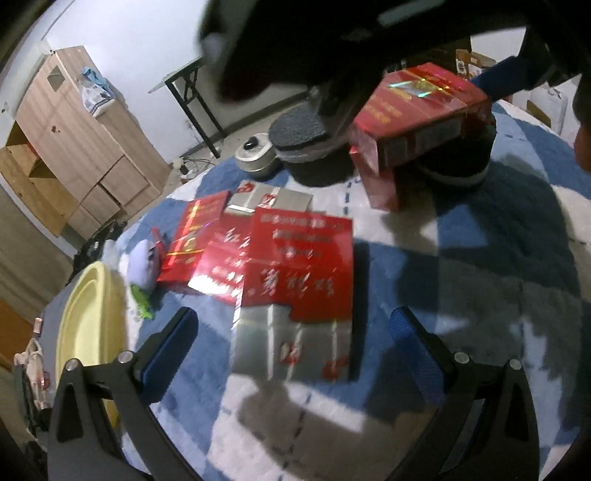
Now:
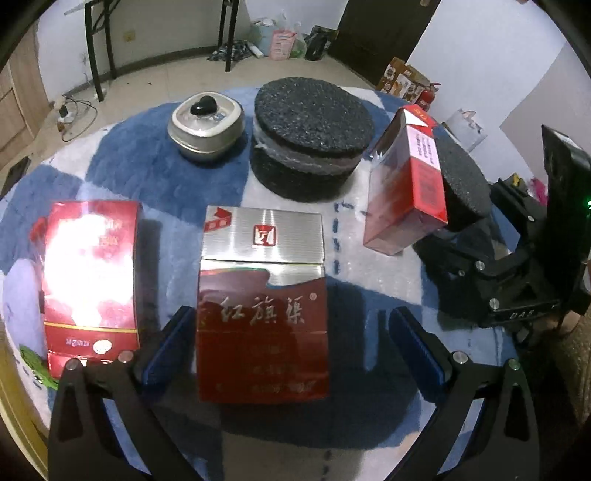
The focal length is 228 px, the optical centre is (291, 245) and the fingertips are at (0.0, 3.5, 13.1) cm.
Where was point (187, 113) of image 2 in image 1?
[242, 149]
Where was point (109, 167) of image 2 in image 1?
[208, 192]
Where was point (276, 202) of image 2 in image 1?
[302, 190]
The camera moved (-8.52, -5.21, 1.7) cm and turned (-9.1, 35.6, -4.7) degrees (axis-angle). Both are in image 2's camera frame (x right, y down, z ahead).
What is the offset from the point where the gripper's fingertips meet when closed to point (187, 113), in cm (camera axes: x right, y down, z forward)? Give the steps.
Same point in image 1: (242, 149)
Lens distortion: too large to triangulate
Depth ≈ 11.3 cm
Right of the camera ≈ -6.4 cm
Down from the camera ≈ -8.1 cm
Offset = (right, down, depth) - fingertips = (-6.4, -8.1, 11.3) - (0.0, 3.5, 13.1) = (-6.4, -11.6, -1.8) cm
Between the fingers? no
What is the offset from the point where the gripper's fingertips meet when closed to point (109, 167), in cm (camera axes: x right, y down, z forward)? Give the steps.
Same point in image 1: (208, 192)
Lens distortion: too large to triangulate
Depth ≈ 12.3 cm
Right of the camera ≈ -13.8 cm
Down from the camera ≈ -5.9 cm
Offset = (right, down, depth) - fingertips = (-13.8, -5.9, 12.3) - (0.0, 3.5, 13.1) = (-13.8, -9.4, -0.8) cm
Between the fingers? no
